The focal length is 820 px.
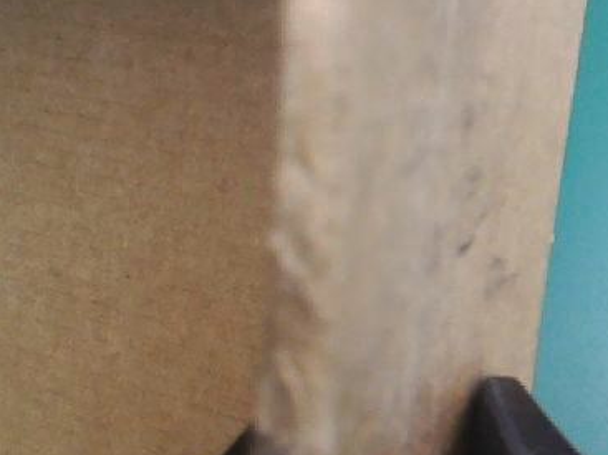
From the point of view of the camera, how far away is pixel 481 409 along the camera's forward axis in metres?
0.109

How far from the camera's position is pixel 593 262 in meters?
0.417

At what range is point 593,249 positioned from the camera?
16.53 inches

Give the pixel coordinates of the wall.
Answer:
[413, 110]

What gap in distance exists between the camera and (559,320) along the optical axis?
40.9 cm

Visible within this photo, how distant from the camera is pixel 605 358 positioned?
1.289ft

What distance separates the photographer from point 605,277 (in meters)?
0.411
